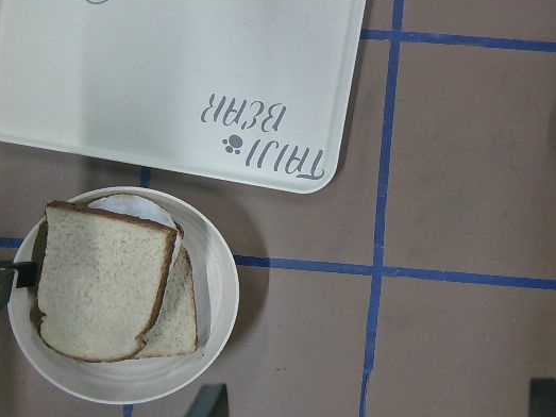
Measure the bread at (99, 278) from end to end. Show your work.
Physical size ≈ 14.2 cm
Opposite edges: (83, 359), (113, 213)
Size in pixels = √((113 − 83)² + (359 − 213)²) = 149 px
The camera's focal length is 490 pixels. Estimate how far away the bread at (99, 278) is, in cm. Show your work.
Depth = focal length × physical size / size in pixels = 490 × 14.2 / 149 = 46.7 cm
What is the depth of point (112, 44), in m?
0.504
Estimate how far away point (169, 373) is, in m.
0.491
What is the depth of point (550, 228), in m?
0.499
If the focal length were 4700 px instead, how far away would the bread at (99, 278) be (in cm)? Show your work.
Depth = focal length × physical size / size in pixels = 4700 × 14.2 / 149 = 447.9 cm
